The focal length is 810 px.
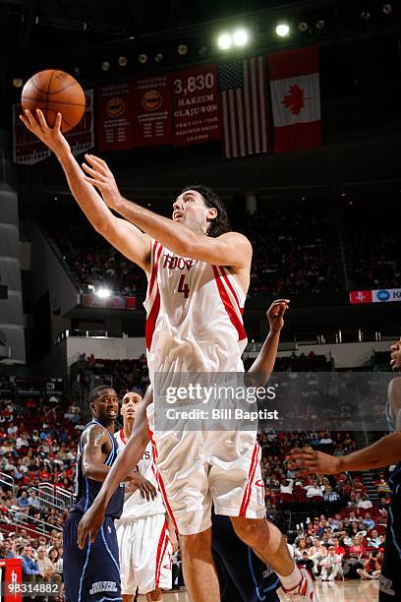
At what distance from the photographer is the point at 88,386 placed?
23812 mm

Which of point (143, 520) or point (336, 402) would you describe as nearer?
point (143, 520)

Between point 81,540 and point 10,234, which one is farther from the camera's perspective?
point 10,234

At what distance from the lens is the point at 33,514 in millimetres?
15680

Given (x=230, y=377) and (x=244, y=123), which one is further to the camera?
(x=244, y=123)

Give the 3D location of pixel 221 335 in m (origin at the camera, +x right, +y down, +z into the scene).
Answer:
(0.10, 0.17, 3.95)

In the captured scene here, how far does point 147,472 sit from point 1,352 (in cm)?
1811

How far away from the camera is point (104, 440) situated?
5.54m

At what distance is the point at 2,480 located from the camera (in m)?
16.3

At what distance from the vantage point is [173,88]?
24.4m

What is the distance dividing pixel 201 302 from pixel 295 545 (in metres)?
12.1

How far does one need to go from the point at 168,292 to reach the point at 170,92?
21.3 meters

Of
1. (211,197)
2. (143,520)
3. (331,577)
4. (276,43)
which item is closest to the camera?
(211,197)

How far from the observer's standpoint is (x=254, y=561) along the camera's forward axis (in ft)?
13.8

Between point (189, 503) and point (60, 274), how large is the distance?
24702mm

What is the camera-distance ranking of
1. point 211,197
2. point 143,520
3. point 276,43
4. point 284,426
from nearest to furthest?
1. point 211,197
2. point 143,520
3. point 284,426
4. point 276,43

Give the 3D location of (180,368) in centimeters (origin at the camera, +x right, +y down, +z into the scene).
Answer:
(-10, 33, 393)

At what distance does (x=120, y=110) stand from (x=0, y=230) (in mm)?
5706

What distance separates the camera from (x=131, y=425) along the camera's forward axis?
22.6 ft

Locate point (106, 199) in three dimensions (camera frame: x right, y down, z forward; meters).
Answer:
(-0.43, -0.47, 3.70)

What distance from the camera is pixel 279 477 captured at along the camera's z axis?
17578 mm

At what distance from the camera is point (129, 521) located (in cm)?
757

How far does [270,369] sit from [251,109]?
19612 millimetres
